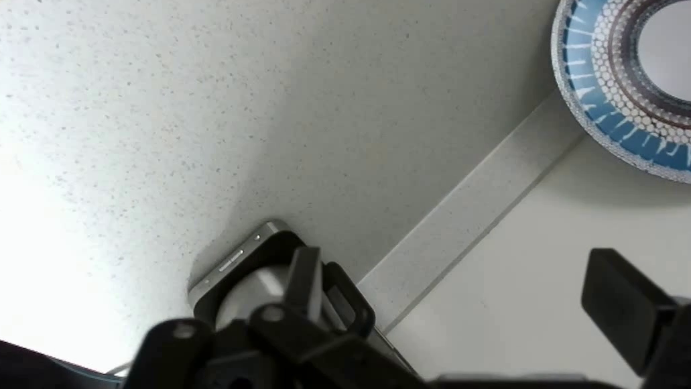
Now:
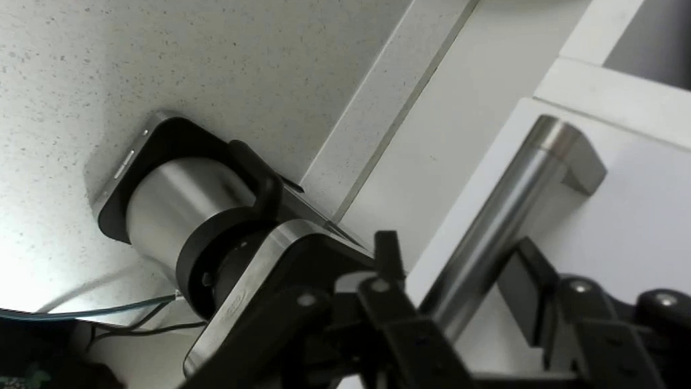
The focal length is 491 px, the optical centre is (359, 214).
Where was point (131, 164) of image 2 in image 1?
[239, 263]
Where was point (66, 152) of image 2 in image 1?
[189, 243]
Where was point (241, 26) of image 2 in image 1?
[355, 162]
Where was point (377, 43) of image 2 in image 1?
[449, 187]
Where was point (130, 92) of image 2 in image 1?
[255, 202]
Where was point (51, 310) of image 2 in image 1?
[117, 373]
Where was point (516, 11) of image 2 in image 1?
[576, 198]
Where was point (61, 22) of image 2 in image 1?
[229, 143]
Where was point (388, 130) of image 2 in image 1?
[446, 267]
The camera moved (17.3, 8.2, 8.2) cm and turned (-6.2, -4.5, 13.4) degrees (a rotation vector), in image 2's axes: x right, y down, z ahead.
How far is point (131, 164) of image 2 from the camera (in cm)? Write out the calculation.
In image 1: (239, 263)
Lens distortion: small
With the camera's turn undone = (239, 263) rotated by (6.2, 4.5, -13.4) degrees = (288, 231)
Shift in x = 288 - 131 = 157 px
Pixels from centre = 288 - 359 = -71 px
Depth = (focal length · move right - pixels from centre · move ahead) / shift = (491 · 17.3 - (-71) · 8.2) / 157 = (8494.3 - (-582.2)) / 157 = 9076.5 / 157 = 57.8 cm
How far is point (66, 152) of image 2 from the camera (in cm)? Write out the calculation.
In image 1: (189, 243)
Lens distortion: small
With the camera's turn undone = (189, 243) rotated by (6.2, 4.5, -13.4) degrees = (236, 223)
Shift in x = 236 - 66 = 170 px
Pixels from centre = 236 - 359 = -123 px
Depth = (focal length · move right - pixels from centre · move ahead) / shift = (491 · 17.3 - (-123) · 8.2) / 170 = (8494.3 - (-1008.6)) / 170 = 9502.9 / 170 = 55.9 cm
